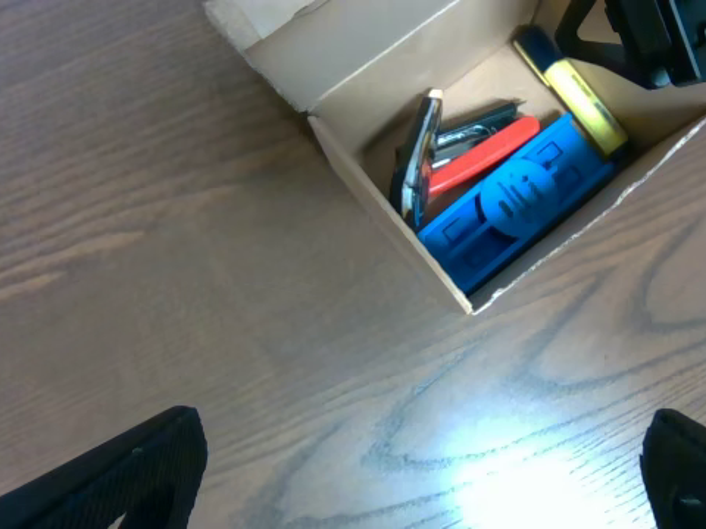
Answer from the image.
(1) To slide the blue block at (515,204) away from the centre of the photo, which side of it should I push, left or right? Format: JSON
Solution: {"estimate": "left"}
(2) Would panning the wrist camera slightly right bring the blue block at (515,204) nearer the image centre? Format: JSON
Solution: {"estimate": "yes"}
